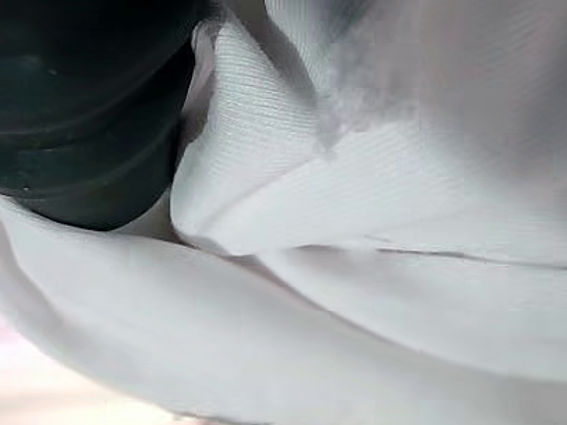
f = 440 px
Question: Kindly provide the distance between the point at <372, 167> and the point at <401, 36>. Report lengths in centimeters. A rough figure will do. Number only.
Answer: 2

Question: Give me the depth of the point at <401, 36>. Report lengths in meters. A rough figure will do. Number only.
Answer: 0.07

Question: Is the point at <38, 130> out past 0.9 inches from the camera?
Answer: Yep

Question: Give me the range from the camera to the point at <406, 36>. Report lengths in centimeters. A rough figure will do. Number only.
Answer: 7

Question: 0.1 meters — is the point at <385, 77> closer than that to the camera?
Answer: Yep

